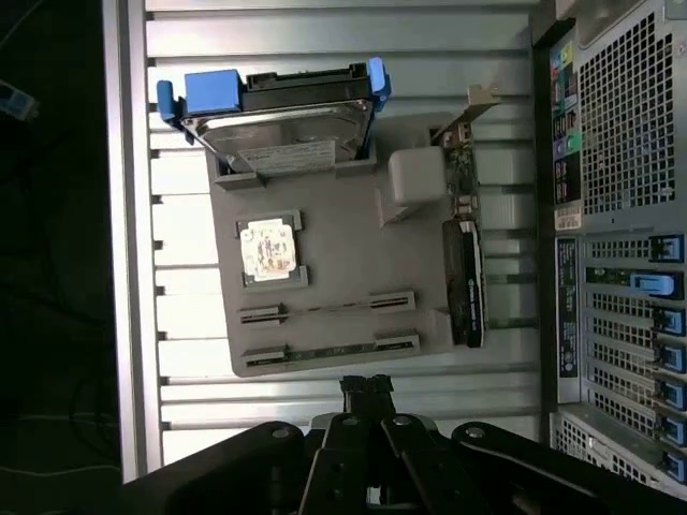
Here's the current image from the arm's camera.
Which is the closer of the two, point 412,153 or point 247,313?
1. point 412,153
2. point 247,313
Answer:
1
Which is the closer of the two, point 98,100 or point 663,366?
1. point 98,100
2. point 663,366
Answer:
2
Which is the closer of the two, point 78,104 or point 313,393?
1. point 78,104
2. point 313,393
Answer:
2
